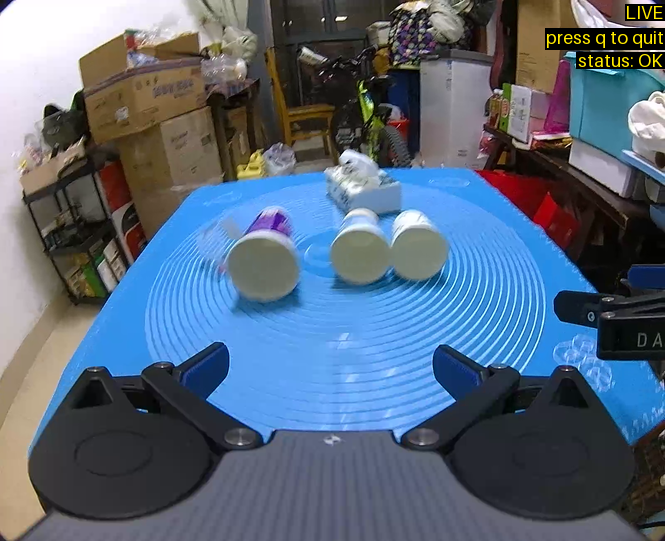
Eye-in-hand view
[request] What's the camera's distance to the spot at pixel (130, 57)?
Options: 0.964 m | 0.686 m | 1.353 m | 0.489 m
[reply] 0.686 m
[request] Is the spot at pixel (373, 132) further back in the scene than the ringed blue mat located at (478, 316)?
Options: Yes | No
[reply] Yes
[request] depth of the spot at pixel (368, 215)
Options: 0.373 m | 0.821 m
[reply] 0.373 m
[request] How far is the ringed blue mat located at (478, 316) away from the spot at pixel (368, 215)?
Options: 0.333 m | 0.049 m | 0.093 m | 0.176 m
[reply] 0.176 m
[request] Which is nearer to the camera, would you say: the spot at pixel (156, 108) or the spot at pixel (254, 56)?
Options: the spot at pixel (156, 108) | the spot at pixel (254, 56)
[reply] the spot at pixel (156, 108)
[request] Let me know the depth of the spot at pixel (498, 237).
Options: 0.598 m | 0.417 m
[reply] 0.417 m
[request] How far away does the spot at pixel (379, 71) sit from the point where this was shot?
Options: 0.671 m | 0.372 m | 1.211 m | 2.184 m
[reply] 2.184 m
